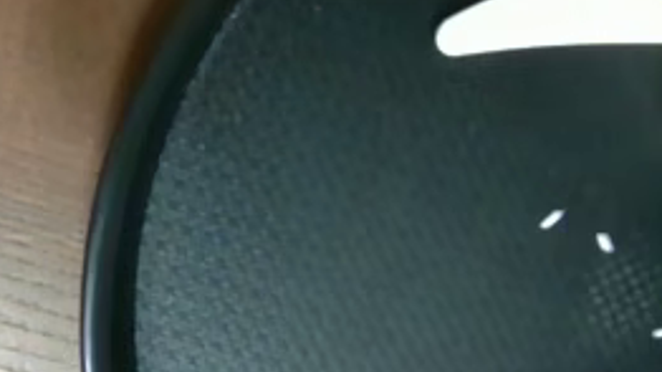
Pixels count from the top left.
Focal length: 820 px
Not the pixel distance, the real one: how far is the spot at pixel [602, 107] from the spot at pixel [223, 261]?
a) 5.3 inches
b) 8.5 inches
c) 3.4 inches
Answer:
a
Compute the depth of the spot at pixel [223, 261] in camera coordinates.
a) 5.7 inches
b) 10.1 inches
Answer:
b
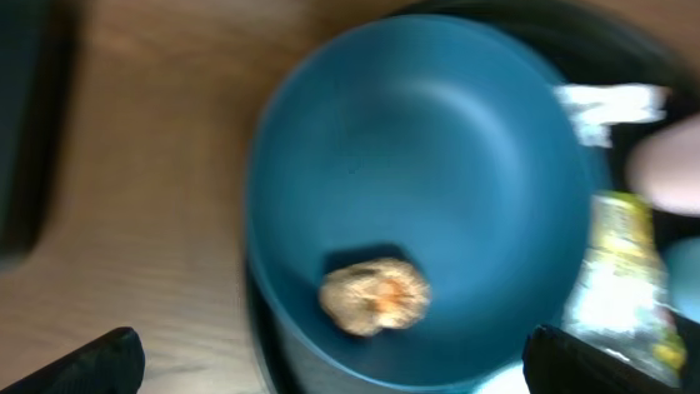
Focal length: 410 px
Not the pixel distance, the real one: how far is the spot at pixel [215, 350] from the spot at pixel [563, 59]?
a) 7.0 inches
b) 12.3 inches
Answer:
b
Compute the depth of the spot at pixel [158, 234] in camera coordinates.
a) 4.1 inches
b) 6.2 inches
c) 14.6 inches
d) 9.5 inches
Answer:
d
